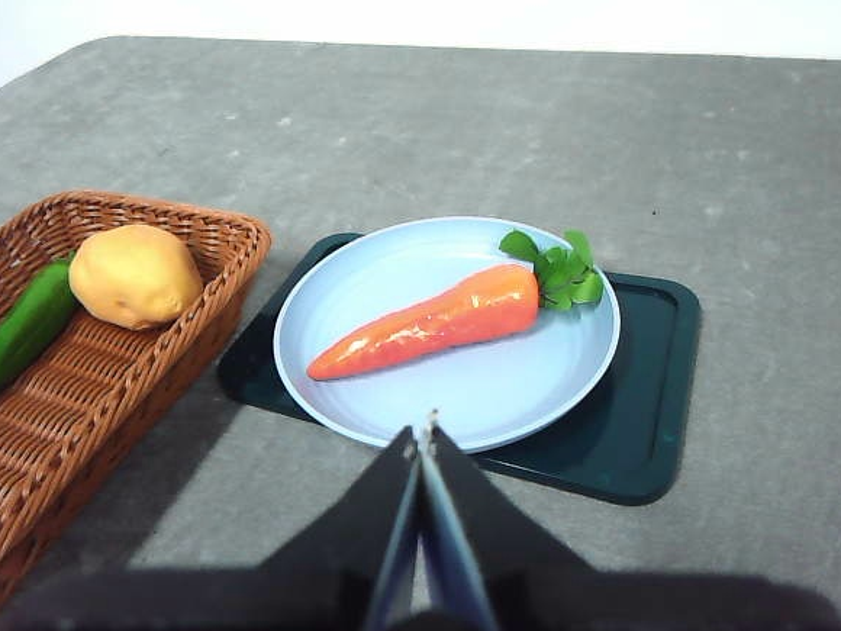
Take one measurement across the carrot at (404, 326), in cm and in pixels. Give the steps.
Real span ~ 12.3 cm
Edges: (329, 347), (539, 290)
Span in the image = sqrt((539 - 329)**2 + (347 - 290)**2) = 218 px
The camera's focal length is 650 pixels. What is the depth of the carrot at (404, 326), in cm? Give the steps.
Depth = focal length * real span / span in the image = 650 * 12.3 / 218 = 36.7 cm
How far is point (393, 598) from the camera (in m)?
0.092
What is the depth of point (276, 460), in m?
0.353
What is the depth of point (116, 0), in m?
0.898
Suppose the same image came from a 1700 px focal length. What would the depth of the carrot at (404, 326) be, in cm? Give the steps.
Depth = focal length * real span / span in the image = 1700 * 12.3 / 218 = 95.9 cm
